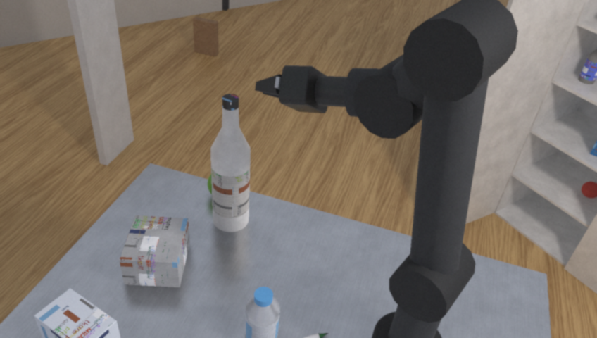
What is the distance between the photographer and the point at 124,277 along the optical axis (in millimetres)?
942

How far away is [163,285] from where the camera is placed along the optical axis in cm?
95.6

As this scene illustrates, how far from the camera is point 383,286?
3.280 ft

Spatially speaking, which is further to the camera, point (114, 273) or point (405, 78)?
point (114, 273)

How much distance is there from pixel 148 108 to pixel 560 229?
77.70 inches

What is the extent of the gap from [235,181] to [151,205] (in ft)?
0.79

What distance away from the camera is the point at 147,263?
918mm

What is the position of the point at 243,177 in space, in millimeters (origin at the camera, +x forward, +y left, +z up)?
(1005, 107, -17)

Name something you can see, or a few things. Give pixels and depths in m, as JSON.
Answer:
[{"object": "box", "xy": [155, 251], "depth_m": 0.933}, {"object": "bottle", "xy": [262, 315], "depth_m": 0.820}]

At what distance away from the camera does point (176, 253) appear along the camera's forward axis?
934mm

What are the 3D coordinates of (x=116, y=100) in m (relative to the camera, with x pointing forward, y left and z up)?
(2.167, 0.762, 0.287)

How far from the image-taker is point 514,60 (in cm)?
162.4

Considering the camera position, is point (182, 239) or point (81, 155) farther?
point (81, 155)

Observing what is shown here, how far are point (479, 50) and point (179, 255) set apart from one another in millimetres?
642

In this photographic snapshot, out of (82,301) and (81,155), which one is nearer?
(82,301)

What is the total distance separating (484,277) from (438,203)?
0.46 meters

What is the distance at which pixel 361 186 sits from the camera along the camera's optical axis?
7.404 feet

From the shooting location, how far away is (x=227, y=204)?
1033mm
